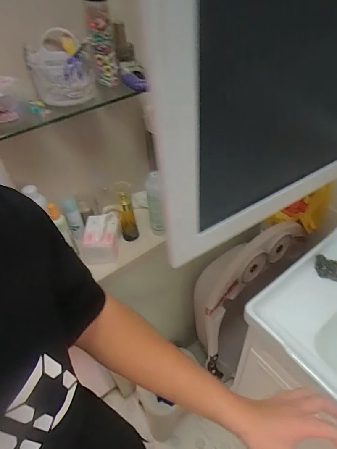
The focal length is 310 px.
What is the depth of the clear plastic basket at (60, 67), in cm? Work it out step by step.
Opposite edges: (49, 29), (74, 106)
Real size ~ 16.7 cm
Apparent size = sqrt((74 - 49)**2 + (106 - 29)**2) = 81 px
Distance = focal length * real size / apparent size = 310 * 16.7 / 81 = 63.9 cm
